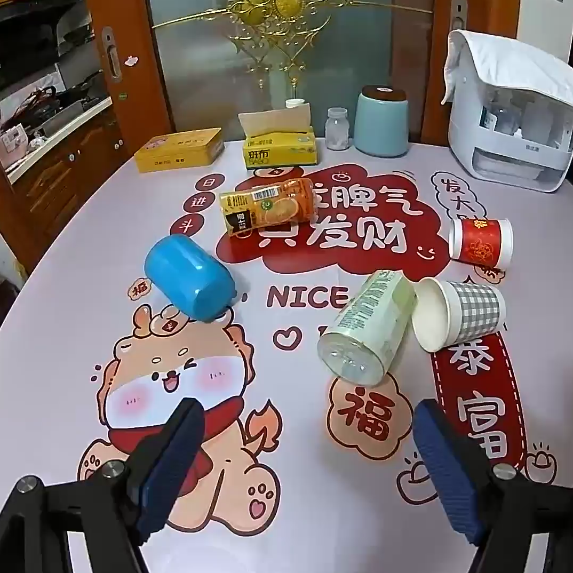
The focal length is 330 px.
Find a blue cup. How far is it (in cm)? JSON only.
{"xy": [189, 279], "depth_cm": 32.3}
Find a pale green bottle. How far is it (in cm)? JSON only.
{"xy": [368, 327], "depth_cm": 26.5}
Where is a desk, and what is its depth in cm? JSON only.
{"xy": [307, 570], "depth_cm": 20.4}
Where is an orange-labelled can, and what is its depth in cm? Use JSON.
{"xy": [267, 206], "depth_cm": 40.5}
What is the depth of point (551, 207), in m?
0.496
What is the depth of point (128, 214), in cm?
50.7
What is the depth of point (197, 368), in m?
0.319
